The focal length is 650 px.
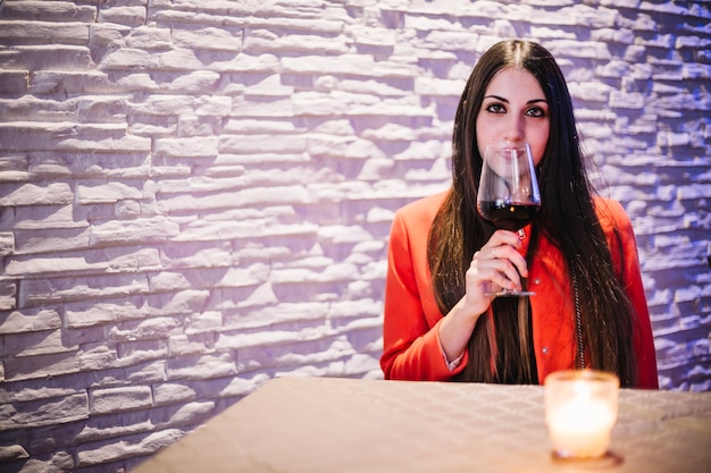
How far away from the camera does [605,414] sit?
732mm

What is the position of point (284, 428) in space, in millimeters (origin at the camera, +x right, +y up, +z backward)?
(-96, -260, -876)

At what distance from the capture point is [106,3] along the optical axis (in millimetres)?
2035

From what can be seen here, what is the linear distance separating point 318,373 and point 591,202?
1154 mm

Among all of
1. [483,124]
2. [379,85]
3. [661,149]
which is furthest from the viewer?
[661,149]

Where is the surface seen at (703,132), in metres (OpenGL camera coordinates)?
(1.70, 0.51, -3.17)

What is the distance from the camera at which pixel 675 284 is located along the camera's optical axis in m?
3.08

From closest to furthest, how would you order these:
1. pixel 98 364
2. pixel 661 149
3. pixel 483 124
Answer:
1. pixel 483 124
2. pixel 98 364
3. pixel 661 149

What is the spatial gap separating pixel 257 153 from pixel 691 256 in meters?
2.17

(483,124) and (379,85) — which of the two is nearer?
(483,124)

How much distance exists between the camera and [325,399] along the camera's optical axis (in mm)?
1005

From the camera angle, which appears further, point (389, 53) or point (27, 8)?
point (389, 53)

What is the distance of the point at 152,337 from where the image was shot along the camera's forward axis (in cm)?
212

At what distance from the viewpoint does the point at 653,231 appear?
9.92 feet

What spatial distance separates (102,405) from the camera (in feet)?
6.75

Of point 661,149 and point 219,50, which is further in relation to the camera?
point 661,149

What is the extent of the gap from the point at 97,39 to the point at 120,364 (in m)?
1.03

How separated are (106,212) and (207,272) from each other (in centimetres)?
38

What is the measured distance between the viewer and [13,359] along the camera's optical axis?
193 centimetres

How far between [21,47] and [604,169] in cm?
235

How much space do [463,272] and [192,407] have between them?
1.10m

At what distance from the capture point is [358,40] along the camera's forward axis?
241 cm

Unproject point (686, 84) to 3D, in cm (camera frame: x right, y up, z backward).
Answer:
(160, 73, -313)
